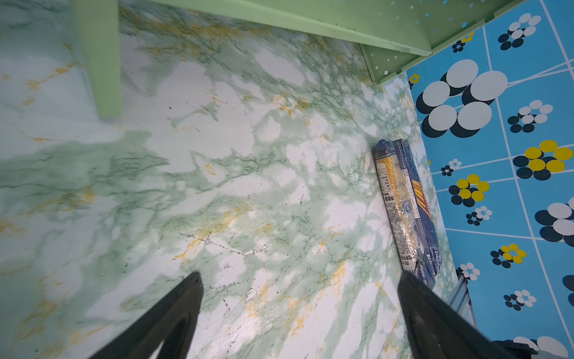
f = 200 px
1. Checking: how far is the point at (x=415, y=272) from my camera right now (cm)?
Approximately 37.6 cm.
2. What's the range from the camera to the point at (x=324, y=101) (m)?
Approximately 0.342 m.
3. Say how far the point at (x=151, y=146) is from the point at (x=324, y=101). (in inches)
Approximately 10.2 in.
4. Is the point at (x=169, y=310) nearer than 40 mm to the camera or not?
No.
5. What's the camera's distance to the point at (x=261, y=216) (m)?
Approximately 0.220 m.
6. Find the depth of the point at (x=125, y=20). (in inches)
Approximately 6.9 in.
